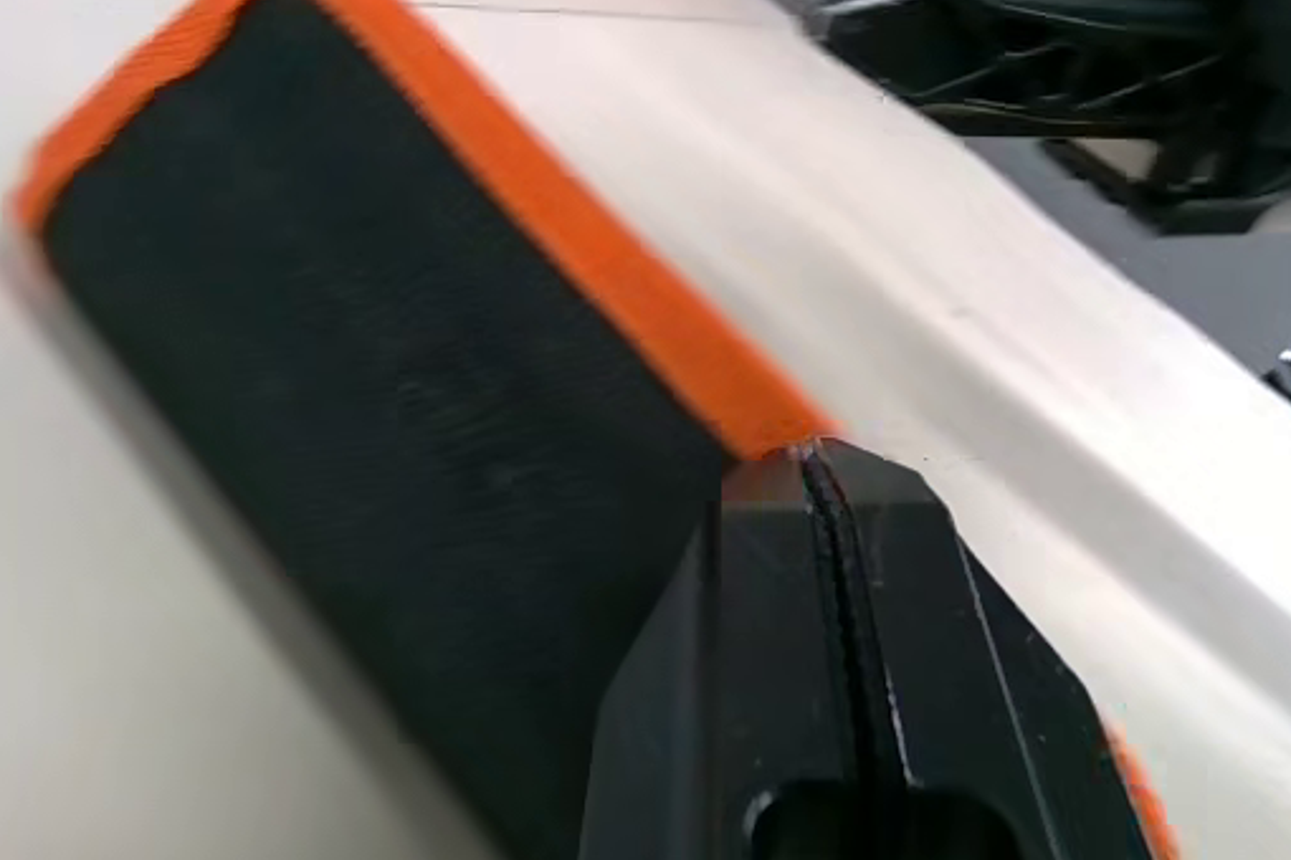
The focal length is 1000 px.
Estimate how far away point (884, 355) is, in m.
0.312
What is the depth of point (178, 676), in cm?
11.7
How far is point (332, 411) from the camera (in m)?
0.132
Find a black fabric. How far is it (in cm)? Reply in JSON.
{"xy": [477, 481], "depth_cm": 12.6}
